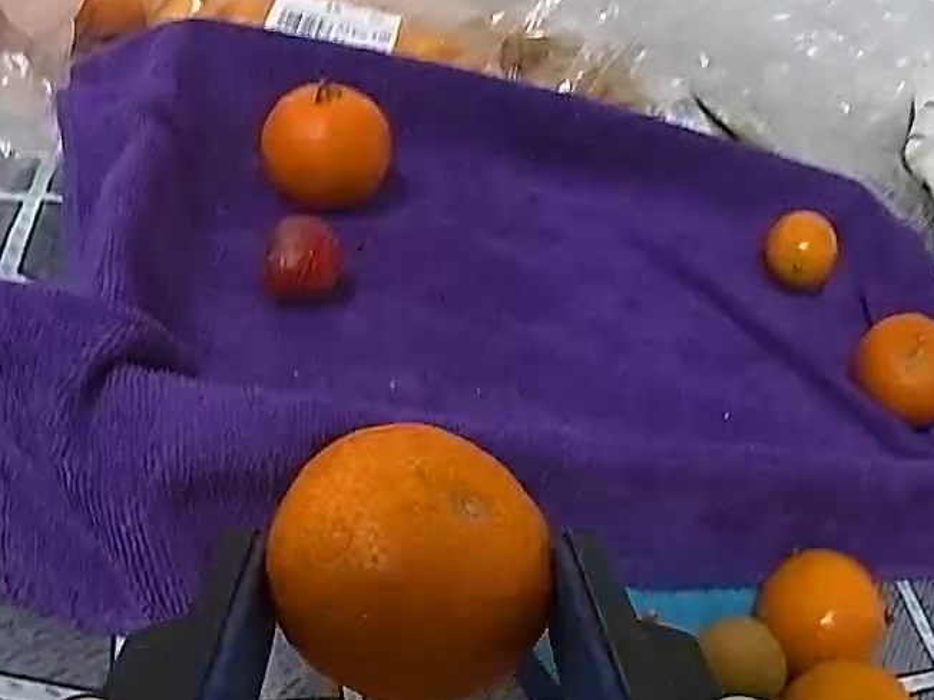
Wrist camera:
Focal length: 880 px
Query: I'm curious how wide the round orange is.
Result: 3.7 centimeters
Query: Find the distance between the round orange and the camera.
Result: 10.0 centimeters
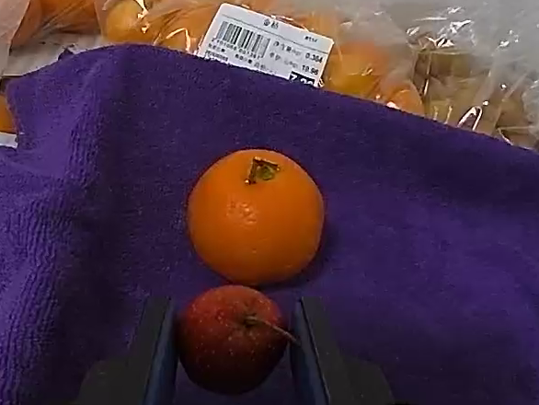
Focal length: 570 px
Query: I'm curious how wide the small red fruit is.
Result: 2.4 centimeters
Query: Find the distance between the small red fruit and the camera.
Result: 11.1 centimeters
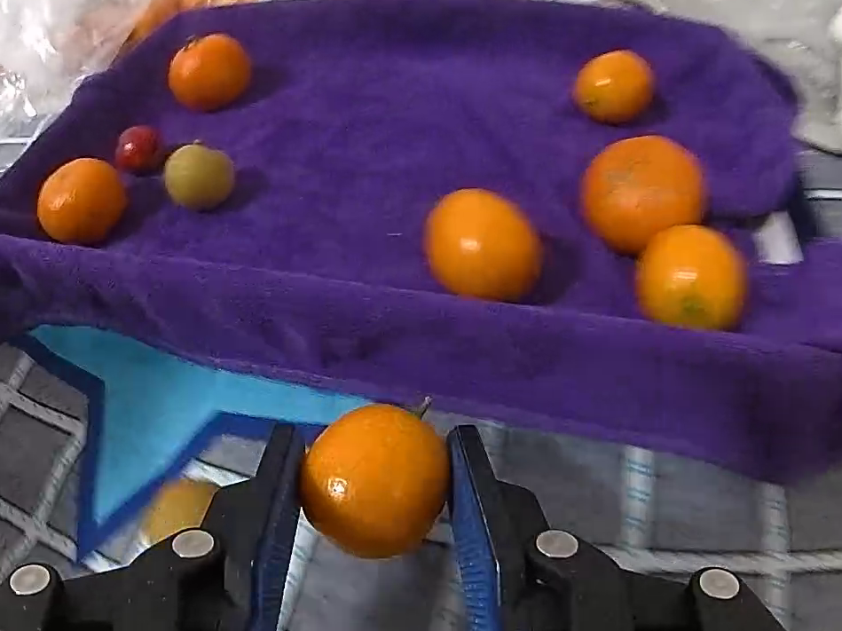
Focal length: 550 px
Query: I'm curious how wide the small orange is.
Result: 2.9 centimeters
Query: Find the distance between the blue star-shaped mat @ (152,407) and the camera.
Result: 16.4 centimeters
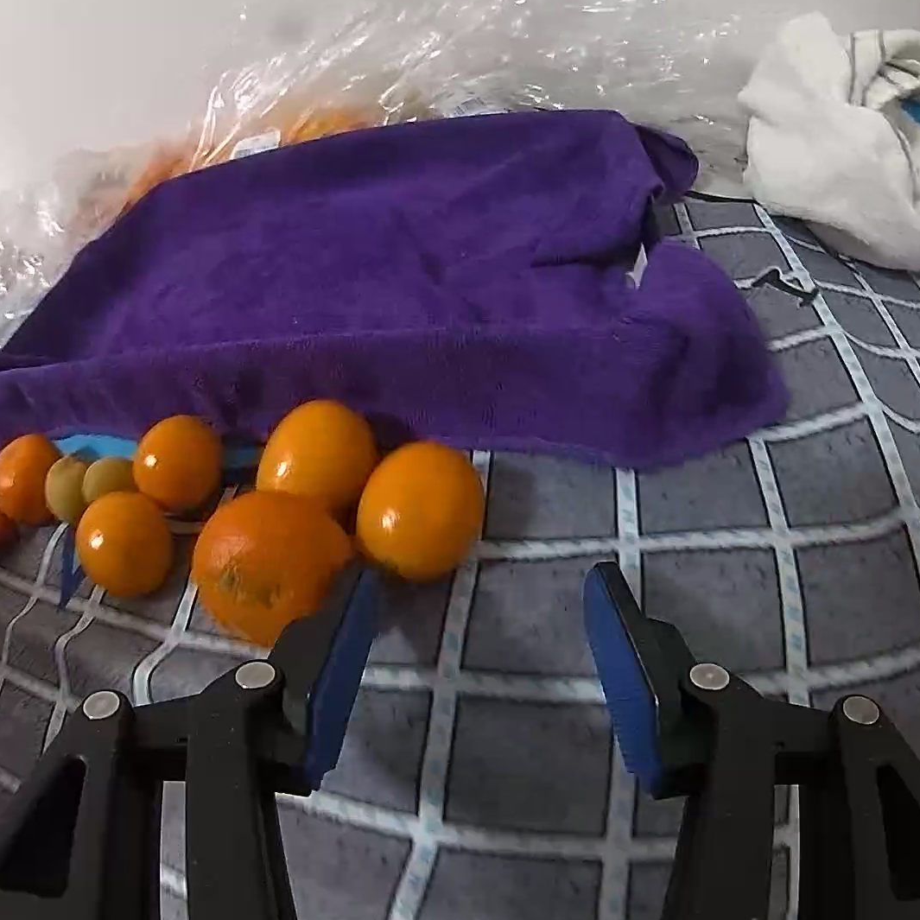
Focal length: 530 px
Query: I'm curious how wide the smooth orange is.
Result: 3.0 centimeters
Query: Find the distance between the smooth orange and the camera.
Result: 12.3 centimeters
